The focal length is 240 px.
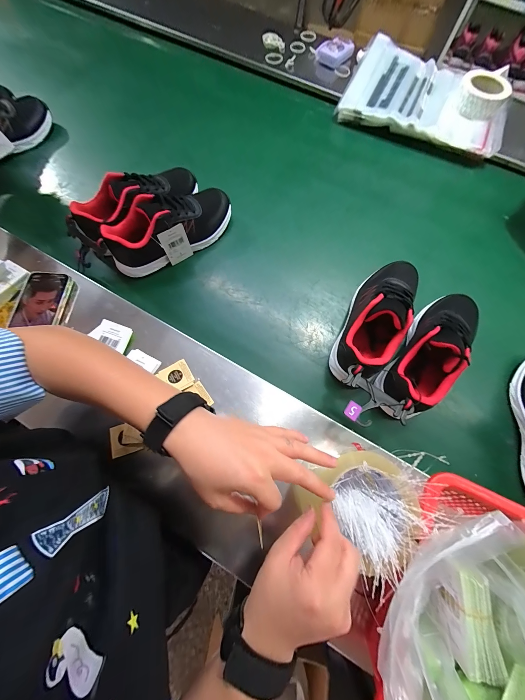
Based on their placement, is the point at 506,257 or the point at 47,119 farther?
the point at 47,119

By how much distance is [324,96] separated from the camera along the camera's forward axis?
2.233ft

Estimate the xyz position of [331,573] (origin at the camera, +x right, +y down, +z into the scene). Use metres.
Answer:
(0.055, 0.177, 0.194)

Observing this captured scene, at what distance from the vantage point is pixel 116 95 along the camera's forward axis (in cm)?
65.5

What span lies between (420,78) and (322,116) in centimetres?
26.2

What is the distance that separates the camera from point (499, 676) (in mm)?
208

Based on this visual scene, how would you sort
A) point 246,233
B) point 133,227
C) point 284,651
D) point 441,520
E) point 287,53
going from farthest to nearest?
point 287,53 → point 246,233 → point 133,227 → point 441,520 → point 284,651

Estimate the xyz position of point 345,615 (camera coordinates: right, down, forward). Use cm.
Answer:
(6.3, 20.2, 18.5)

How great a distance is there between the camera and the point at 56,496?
216 millimetres

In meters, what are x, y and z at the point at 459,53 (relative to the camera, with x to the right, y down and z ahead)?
(0.972, -1.459, 1.200)

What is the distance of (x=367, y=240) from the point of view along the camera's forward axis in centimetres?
55.3

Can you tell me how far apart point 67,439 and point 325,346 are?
0.408 m

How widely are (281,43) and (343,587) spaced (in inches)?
47.57

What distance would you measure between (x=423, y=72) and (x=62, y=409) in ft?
3.724

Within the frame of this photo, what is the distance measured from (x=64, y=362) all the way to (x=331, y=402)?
1.221 ft

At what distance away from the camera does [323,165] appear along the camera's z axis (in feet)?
2.033

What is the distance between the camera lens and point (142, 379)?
0.817ft

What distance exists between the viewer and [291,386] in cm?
44.2

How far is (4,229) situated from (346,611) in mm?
767

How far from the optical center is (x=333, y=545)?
0.670 ft

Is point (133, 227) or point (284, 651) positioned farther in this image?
point (133, 227)

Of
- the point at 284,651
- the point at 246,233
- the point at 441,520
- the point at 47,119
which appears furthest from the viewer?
the point at 47,119

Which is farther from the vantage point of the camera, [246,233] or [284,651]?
[246,233]
